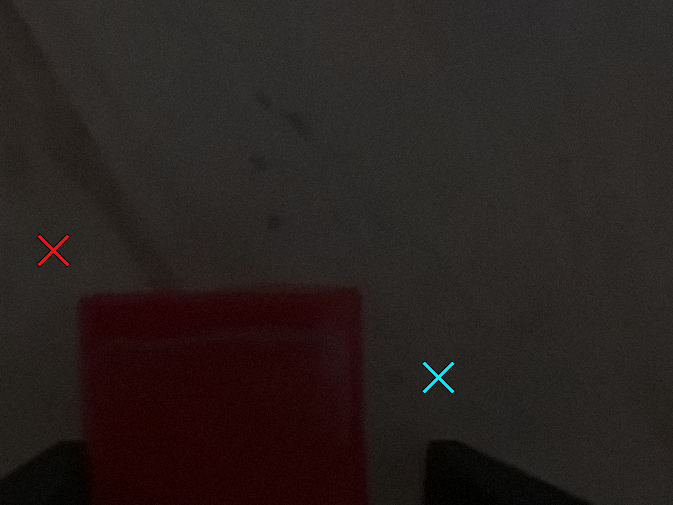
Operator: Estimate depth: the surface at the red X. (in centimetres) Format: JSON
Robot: {"result_cm": 11.0}
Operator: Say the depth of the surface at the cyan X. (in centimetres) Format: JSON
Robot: {"result_cm": 11.8}
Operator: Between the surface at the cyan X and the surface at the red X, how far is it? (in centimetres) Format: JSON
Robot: {"result_cm": 5.7}
